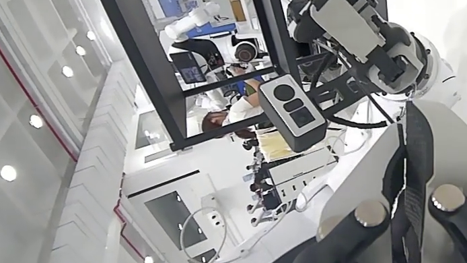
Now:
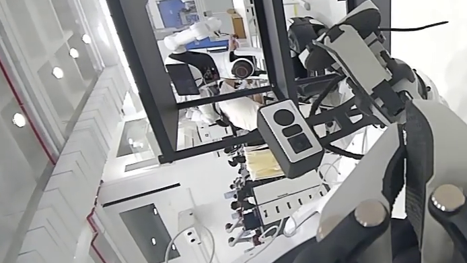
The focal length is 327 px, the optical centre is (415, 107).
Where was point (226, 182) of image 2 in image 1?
[243, 165]
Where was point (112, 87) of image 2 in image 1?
[122, 81]
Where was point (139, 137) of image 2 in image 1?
[155, 129]
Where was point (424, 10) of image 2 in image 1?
out of view
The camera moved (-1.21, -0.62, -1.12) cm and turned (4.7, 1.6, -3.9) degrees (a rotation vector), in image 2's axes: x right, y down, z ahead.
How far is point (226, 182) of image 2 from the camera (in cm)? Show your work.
Match in image 1: (243, 165)
Lens distortion: small
Without the rotation = (243, 165) rotated by (-4.7, -1.6, 3.9) degrees = (224, 182)
Parallax in x = 224 - 226 = -2 px, too small to triangulate
Depth ≈ 418.2 cm
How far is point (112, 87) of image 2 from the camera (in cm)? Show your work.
Match in image 1: (122, 81)
Lens distortion: too large to triangulate
Depth ≈ 449.5 cm
